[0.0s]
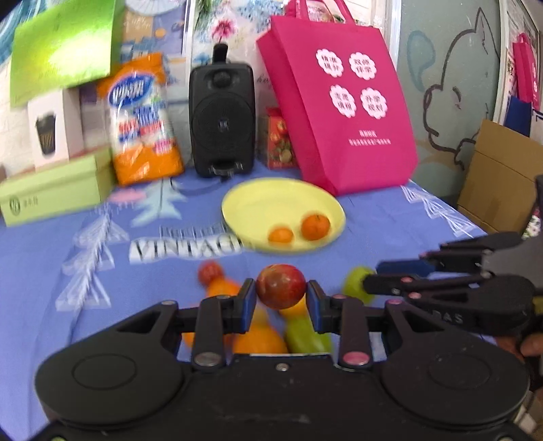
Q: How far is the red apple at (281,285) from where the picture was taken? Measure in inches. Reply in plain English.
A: Approximately 5 inches.
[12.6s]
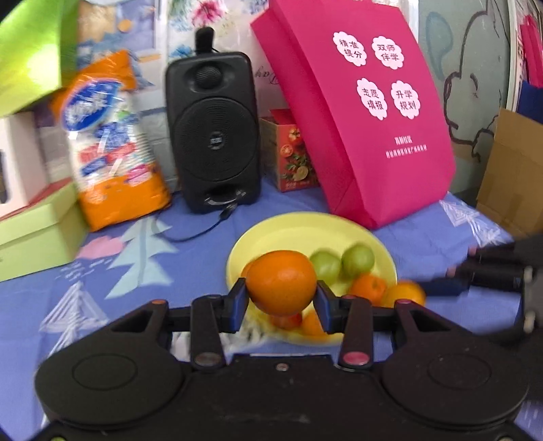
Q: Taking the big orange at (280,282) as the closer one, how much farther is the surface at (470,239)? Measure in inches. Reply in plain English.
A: 7 inches more distance.
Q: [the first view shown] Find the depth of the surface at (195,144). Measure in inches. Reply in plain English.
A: Around 18 inches.
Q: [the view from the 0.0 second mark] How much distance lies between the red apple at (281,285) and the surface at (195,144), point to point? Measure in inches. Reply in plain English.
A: Straight line: 16 inches.
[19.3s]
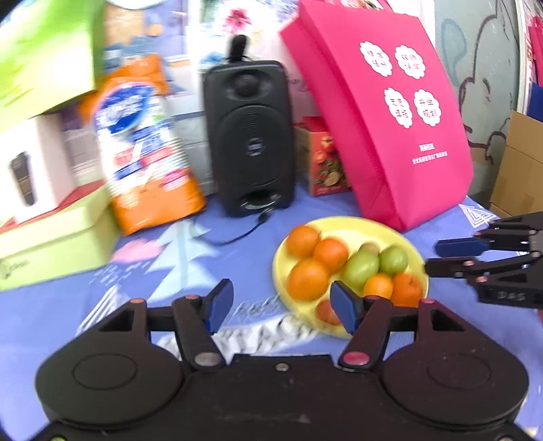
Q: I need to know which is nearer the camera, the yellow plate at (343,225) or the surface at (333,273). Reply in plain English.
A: The surface at (333,273) is closest.
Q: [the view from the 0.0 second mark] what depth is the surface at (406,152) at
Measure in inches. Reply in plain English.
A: 21 inches.
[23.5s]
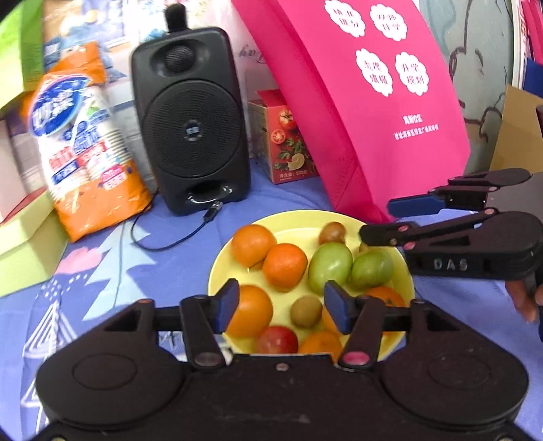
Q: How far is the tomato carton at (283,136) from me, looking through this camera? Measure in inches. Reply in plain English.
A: Maybe 13 inches.
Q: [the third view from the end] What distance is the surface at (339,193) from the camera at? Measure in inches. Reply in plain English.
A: 13 inches.
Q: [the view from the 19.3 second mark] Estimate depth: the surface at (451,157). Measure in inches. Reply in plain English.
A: Somewhere near 16 inches.
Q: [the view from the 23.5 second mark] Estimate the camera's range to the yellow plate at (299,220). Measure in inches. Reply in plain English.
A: Around 11 inches.
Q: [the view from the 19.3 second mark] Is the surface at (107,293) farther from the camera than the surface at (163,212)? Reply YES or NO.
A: NO.
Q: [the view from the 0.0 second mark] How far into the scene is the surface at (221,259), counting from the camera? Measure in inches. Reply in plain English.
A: I'd estimate 12 inches.
